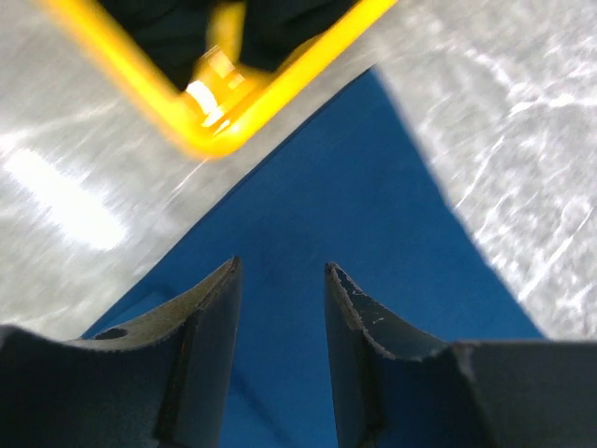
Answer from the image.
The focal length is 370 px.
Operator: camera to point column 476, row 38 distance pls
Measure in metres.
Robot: I'd say 0.269 m.
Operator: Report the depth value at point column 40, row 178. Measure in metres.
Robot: 0.212 m, roughly.
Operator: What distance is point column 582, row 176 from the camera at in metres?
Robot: I'd say 0.327 m.
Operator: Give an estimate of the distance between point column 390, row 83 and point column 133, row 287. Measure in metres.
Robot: Estimated: 0.225 m.
